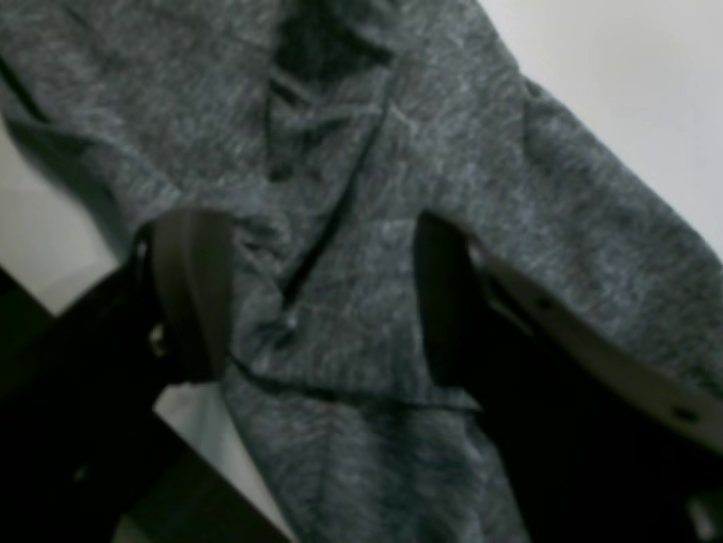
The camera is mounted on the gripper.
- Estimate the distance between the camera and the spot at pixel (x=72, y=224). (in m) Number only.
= 0.150
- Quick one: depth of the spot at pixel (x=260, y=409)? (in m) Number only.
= 0.135
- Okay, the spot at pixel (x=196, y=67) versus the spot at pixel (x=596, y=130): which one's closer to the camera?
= spot at pixel (x=196, y=67)
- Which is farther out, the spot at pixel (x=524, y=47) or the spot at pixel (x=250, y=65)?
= spot at pixel (x=524, y=47)
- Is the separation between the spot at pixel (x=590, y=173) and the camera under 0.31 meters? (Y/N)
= Y
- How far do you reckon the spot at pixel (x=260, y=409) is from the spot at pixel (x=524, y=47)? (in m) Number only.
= 0.186
